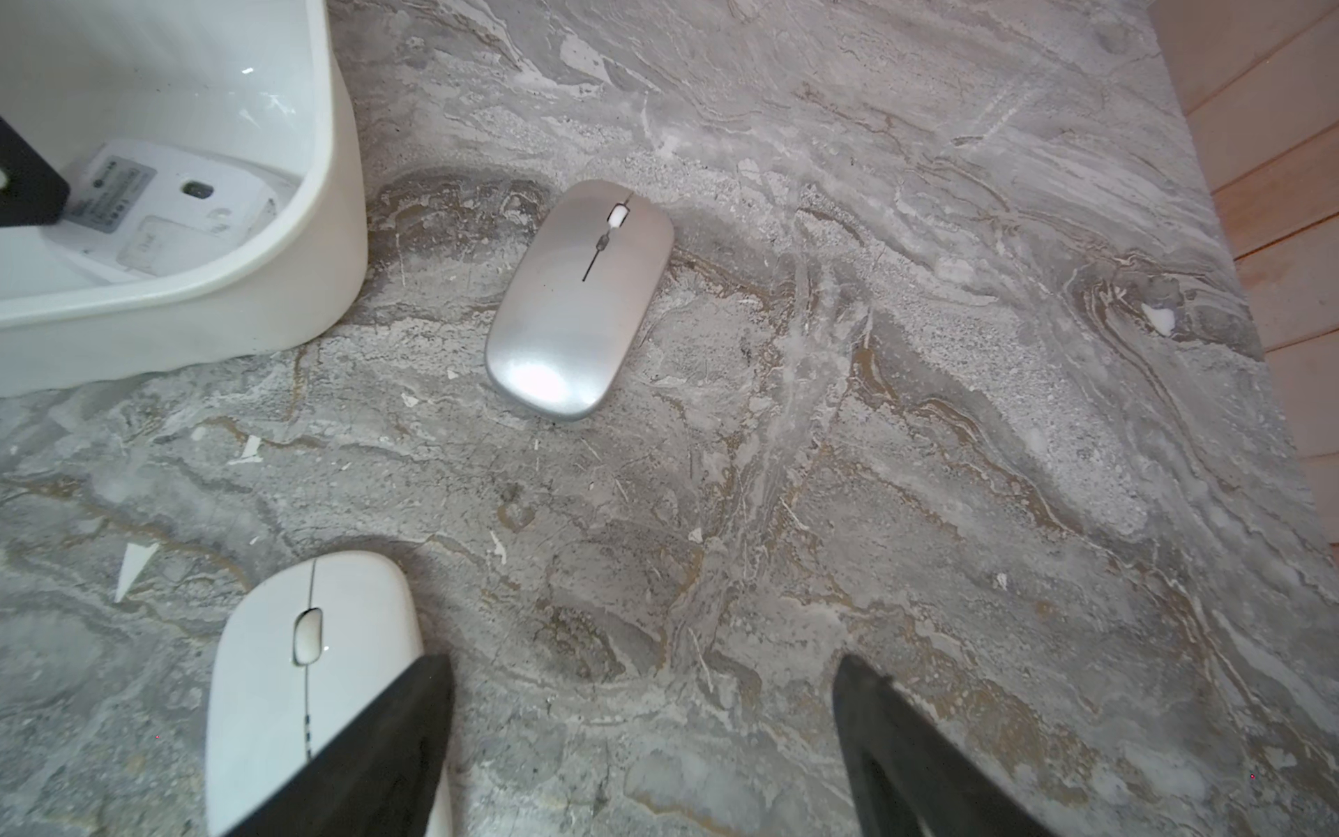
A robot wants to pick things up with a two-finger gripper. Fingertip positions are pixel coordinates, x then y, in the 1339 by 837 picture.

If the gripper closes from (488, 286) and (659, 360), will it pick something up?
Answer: Yes

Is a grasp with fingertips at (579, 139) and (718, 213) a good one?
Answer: No

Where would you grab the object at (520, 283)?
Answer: [[506, 262], [664, 340]]

